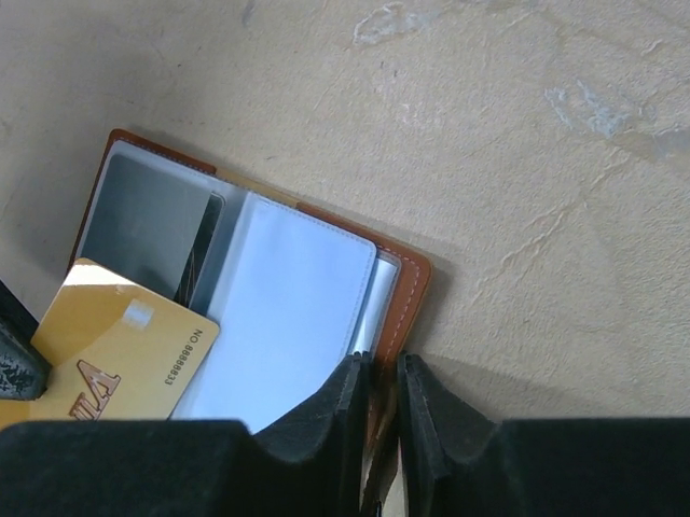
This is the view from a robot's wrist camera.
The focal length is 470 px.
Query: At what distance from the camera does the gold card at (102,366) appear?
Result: Roughly 7.0 inches from the viewpoint.
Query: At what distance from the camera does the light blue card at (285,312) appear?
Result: Roughly 6.5 inches from the viewpoint.
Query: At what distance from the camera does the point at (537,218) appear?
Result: Roughly 5.4 inches from the viewpoint.
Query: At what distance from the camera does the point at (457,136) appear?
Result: Roughly 6.0 inches from the viewpoint.
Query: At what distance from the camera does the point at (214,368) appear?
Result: Roughly 7.0 inches from the viewpoint.
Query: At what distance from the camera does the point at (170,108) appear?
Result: Roughly 8.3 inches from the viewpoint.
